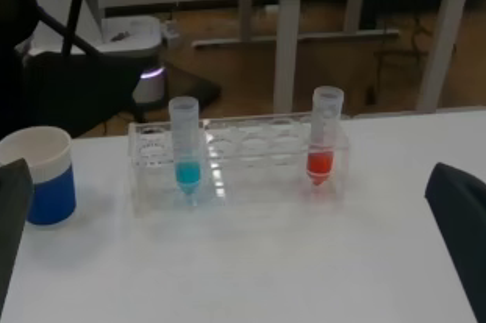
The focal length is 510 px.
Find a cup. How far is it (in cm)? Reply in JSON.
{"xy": [36, 144], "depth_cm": 53.7}
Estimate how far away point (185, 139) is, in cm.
51.9
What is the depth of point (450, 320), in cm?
43.2
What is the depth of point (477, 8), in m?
3.122
